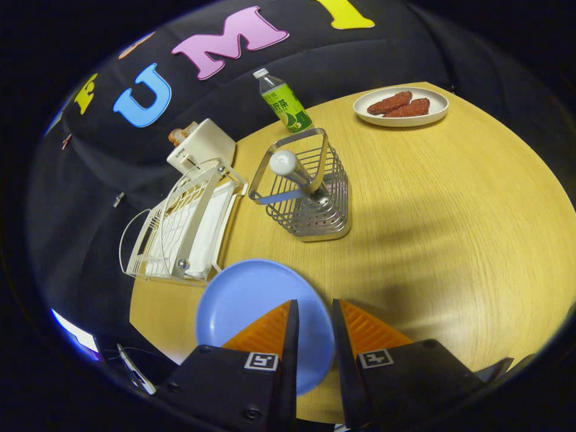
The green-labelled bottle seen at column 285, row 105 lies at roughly 35.7cm from the camera.
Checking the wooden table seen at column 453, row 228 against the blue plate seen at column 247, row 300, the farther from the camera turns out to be the blue plate.
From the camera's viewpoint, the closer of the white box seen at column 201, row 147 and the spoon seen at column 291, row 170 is the spoon.
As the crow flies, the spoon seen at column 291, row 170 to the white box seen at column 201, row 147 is 39.6cm.
